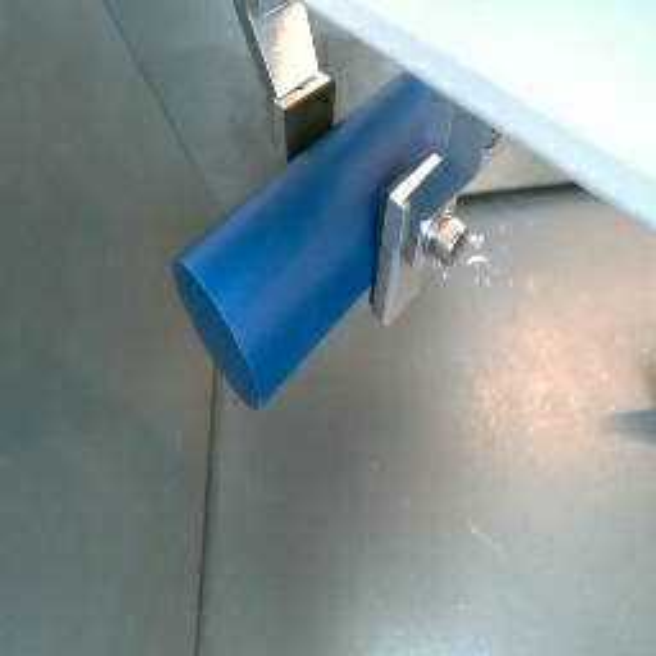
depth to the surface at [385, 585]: 18.4 cm
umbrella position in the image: Umbrella not found
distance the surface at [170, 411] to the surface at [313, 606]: 9.7 cm
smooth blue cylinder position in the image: [290, 265]
